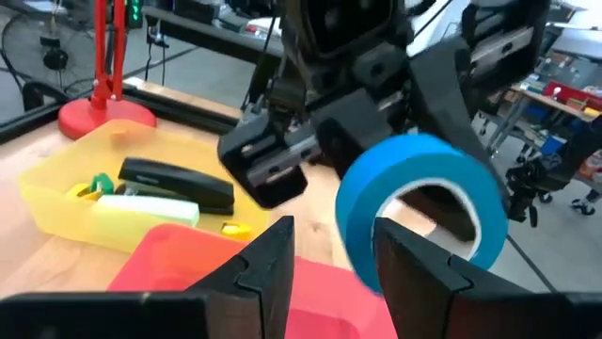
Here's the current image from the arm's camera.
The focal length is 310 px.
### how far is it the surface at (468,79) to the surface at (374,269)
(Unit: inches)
approx 4.3 inches

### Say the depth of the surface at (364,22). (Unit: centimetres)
That's 15.2 centimetres.

